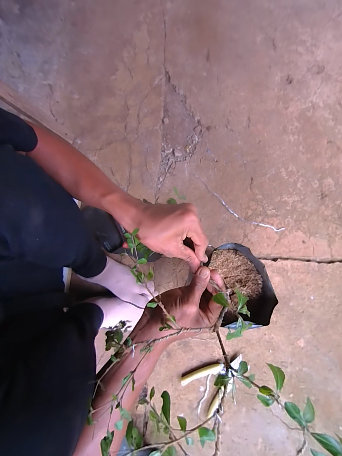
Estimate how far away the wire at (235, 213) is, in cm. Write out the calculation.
Opposite edges: (194, 175), (285, 229)
True size ≈ 31.8 cm
Size in the image = √((285 - 194)² + (229 - 175)²) = 106 px
Focal length ≈ 190 px
Distance from the camera = focal length · true size / size in the image = 190 · 31.8 / 106 = 57.0 cm
